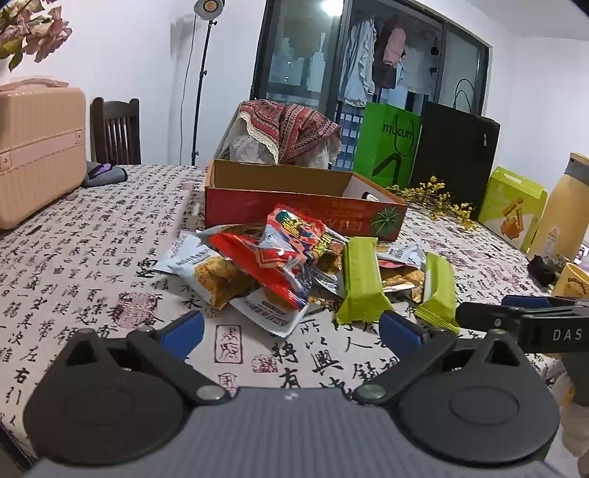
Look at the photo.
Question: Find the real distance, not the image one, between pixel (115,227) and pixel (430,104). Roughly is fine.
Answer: Straight line: 880 mm.

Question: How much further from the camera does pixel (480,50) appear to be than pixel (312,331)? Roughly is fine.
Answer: About 1614 mm.

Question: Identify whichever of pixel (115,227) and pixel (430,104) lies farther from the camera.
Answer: Pixel (430,104) is the more distant one.

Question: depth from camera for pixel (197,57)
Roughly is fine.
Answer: Estimated at 1456 mm.

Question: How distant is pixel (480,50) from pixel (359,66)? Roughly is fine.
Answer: About 1457 mm, straight-line.

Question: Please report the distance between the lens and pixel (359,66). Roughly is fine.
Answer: Pixel (359,66) sits about 2312 mm away.

